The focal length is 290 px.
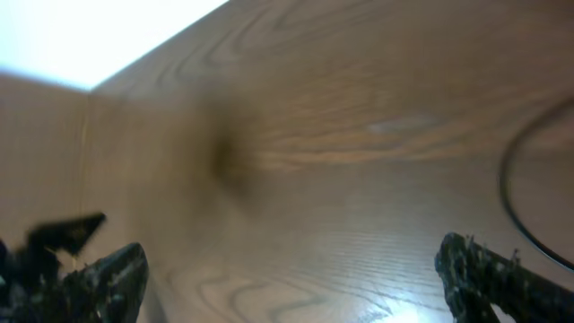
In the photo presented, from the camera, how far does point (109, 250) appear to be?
0.838 meters

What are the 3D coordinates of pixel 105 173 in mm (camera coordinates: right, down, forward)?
(-558, 41, 901)

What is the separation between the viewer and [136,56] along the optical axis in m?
0.804

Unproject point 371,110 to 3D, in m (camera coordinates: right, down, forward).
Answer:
(0.113, -0.064, 0.375)

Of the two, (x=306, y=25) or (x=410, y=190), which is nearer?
(x=410, y=190)

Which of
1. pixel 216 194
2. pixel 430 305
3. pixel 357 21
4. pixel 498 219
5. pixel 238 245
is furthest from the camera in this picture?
pixel 216 194

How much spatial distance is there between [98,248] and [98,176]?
22.8 cm

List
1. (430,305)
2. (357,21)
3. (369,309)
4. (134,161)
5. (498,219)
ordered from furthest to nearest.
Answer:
1. (134,161)
2. (357,21)
3. (369,309)
4. (430,305)
5. (498,219)

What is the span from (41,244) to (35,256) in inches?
0.68

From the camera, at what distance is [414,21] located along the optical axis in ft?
1.142

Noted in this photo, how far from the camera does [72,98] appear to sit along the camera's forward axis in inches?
40.07

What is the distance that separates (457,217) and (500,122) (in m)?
0.105

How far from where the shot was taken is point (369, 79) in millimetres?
379

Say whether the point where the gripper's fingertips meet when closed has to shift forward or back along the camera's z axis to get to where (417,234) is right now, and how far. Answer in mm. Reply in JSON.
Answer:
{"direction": "forward", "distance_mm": 234}

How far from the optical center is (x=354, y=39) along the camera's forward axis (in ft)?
1.305

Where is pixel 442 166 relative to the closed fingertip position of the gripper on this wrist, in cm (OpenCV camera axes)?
(17.4, -2.8, 22.3)

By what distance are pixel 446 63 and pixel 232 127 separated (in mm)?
355

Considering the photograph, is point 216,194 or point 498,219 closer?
point 498,219

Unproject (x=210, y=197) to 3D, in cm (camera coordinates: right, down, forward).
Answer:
(-14.4, 7.3, 56.6)

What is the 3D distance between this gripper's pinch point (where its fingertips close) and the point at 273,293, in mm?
395

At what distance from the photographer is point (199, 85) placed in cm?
61.8

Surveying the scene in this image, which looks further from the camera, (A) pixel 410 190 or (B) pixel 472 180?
(A) pixel 410 190

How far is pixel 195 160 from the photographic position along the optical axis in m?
0.606

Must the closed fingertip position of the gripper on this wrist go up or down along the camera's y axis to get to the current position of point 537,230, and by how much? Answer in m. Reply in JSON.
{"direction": "down", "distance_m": 0.029}

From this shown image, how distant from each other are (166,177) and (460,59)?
0.605 metres

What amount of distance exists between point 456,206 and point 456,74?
144 mm

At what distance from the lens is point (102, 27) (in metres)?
0.662
